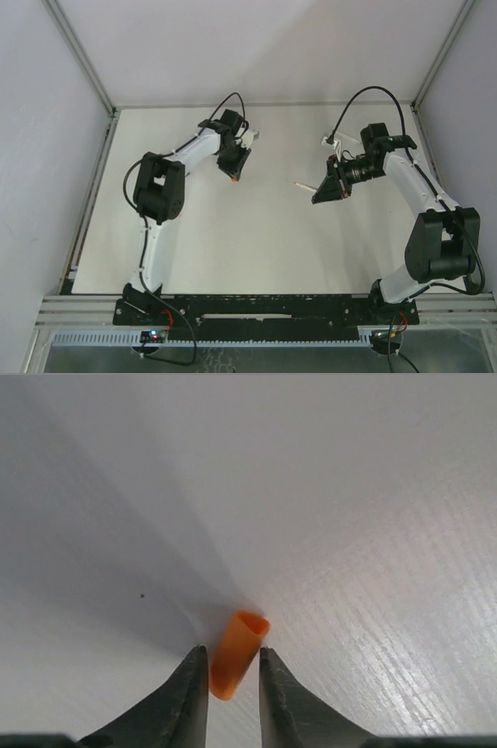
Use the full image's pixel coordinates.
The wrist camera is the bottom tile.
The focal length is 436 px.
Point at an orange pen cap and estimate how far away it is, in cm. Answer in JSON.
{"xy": [240, 644], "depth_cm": 14.3}
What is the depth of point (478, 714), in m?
0.186
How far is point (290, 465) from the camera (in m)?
0.119
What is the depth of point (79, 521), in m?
0.121
